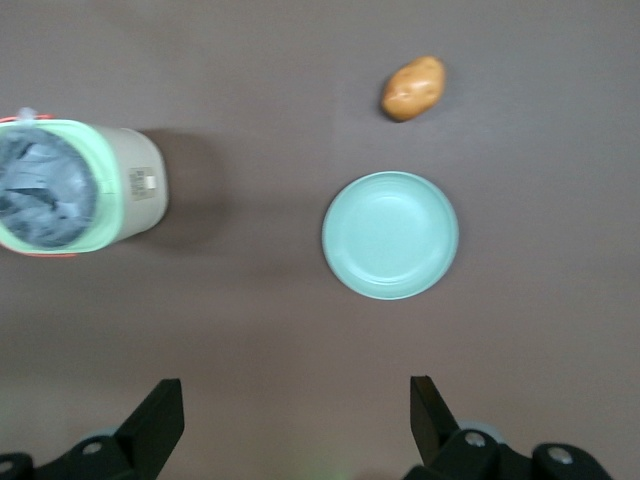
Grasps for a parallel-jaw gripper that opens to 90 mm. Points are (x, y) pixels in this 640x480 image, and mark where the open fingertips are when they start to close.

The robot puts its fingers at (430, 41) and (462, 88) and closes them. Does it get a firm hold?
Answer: No

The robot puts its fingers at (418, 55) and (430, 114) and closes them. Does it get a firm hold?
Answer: Yes

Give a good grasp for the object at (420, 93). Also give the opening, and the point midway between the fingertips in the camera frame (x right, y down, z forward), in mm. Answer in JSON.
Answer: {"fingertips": [[396, 64], [429, 117]], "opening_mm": 85, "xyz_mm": [123, -208, 535]}

